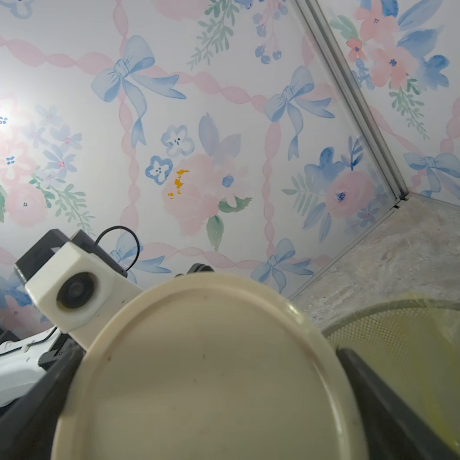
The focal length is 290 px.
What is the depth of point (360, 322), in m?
0.303
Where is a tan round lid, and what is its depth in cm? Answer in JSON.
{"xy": [211, 375], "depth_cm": 8.5}
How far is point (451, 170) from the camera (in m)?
0.624
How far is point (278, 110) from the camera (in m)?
0.701
